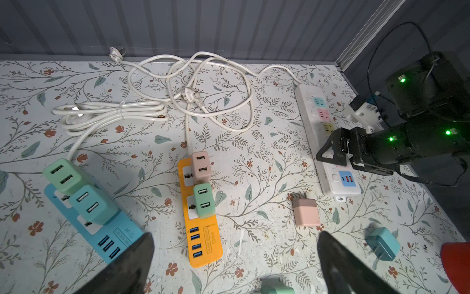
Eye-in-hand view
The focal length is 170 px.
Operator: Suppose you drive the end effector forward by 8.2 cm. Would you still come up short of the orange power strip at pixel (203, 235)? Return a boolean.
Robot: true
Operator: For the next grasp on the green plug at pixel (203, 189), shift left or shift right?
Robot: left
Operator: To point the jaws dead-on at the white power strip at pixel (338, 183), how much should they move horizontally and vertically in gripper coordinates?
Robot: right: 22.5 cm; down: 13.6 cm
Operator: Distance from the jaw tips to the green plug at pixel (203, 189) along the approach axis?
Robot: 12.5 cm
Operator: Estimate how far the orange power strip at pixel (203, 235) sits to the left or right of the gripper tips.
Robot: left: 4.7 cm
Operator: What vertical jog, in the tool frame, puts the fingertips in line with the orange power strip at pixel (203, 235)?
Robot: down: 13.7 cm
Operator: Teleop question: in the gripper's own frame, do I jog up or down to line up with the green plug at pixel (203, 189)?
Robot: down
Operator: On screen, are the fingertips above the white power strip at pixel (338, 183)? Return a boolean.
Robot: false
